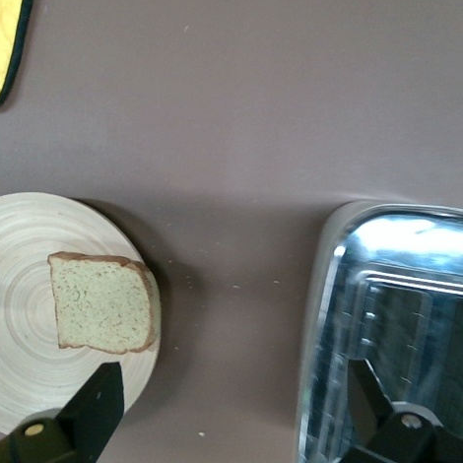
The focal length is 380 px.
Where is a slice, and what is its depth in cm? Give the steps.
Location: (105, 295)
Opposite edges: (104, 256), (104, 351)
Span in pixels = 351 - 256 = 95 px
Real span ≈ 11.9 cm
Distance from the camera = focal length × real span / span in pixels = 380 × 11.9 / 95 = 47.6 cm
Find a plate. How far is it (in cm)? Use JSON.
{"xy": [7, 371], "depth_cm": 48.1}
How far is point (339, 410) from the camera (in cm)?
27.3
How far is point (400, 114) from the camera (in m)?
0.419
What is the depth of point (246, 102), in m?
0.438
